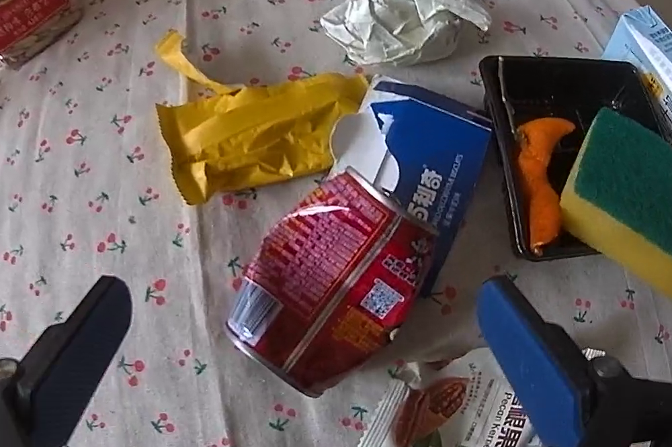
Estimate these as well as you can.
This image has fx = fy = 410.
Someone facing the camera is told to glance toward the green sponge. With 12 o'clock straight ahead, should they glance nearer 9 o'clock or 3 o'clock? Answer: 9 o'clock
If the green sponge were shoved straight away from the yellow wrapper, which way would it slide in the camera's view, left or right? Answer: right
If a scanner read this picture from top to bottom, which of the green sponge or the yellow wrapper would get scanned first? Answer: the yellow wrapper
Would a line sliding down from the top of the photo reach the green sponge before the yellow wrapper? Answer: no
